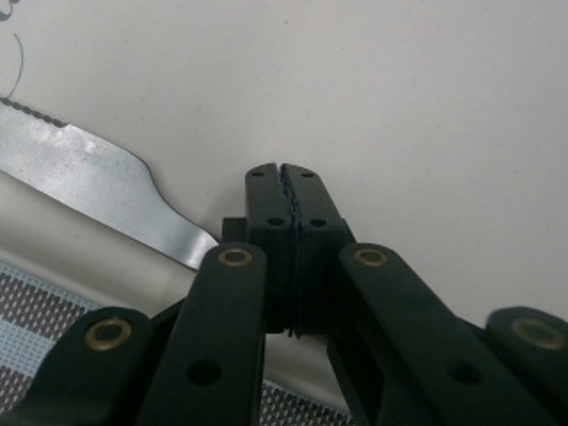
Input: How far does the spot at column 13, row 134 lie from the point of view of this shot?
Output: 10.3 cm
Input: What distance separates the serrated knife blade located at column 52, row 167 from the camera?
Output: 10.3 cm
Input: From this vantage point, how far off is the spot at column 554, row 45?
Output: 13.1 cm
